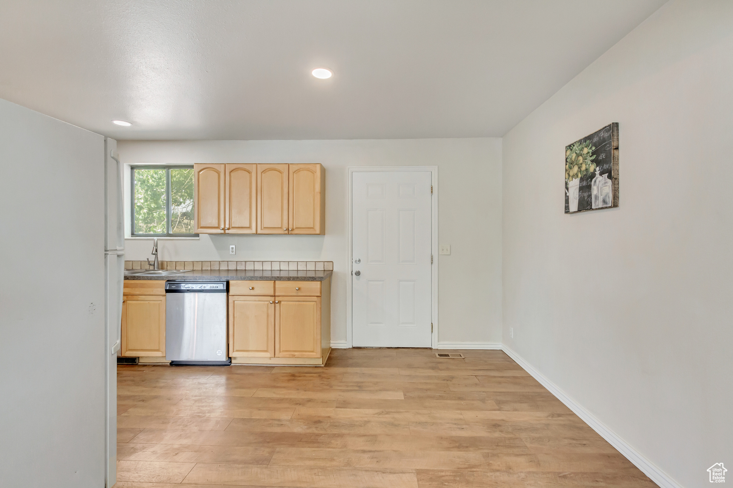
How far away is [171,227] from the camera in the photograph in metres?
4.16

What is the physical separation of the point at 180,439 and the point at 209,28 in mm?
2476

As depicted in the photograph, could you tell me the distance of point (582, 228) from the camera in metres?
2.43

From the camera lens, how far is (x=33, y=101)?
9.62ft

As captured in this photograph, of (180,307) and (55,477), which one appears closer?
(55,477)

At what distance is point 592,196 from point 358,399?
88.3 inches

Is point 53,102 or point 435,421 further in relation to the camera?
point 53,102

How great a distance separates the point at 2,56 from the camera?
7.26 feet

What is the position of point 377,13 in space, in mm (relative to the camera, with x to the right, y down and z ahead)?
(57, -1203, 1801)

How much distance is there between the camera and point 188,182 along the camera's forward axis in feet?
13.6

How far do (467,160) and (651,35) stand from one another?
2217 millimetres

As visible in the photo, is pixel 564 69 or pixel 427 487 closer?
pixel 427 487

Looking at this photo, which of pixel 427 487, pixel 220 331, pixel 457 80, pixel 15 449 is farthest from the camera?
pixel 220 331

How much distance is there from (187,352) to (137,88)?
7.99 ft

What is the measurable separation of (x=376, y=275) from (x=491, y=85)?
7.46 ft

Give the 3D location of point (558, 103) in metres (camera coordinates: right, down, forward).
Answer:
(1.52, -1.11, 2.73)

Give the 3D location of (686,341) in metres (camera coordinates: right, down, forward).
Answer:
(1.51, 0.46, 1.62)

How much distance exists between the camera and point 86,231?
1453 mm

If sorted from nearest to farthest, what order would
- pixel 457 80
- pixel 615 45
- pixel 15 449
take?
pixel 15 449, pixel 615 45, pixel 457 80

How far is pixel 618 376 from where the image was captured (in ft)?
6.81

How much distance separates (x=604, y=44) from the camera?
2.08 metres

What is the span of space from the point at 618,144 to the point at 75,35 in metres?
3.25

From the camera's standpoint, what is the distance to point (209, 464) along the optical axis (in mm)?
1943
